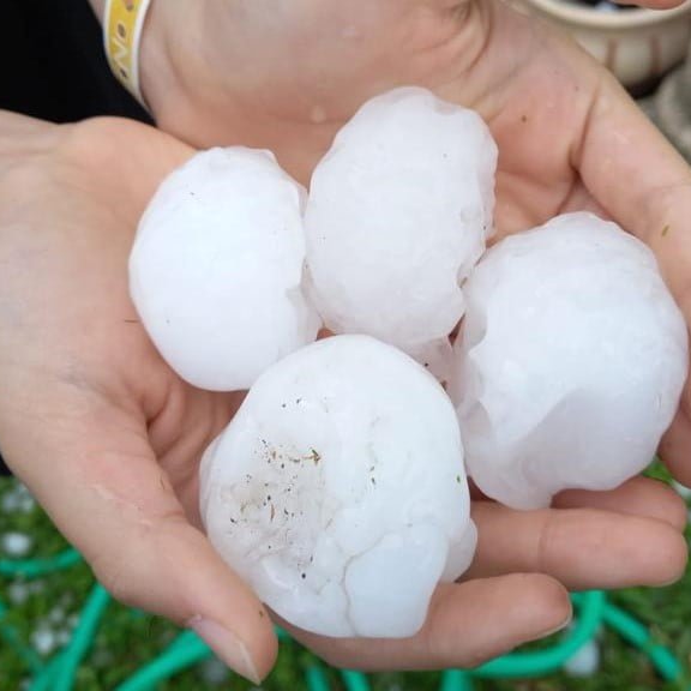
In camera coordinates, the large hailstone at column 341, row 490 has a depth of 37.0 centimeters.
The z-distance from the camera to the point at column 272, row 487 is 37.4 centimeters.
The estimated depth of the point at column 635, row 155 from the camera is 41.6 centimeters.
The straight-line distance between the point at column 635, row 155 and the large hailstone at column 341, row 490 is 11.4 centimeters.
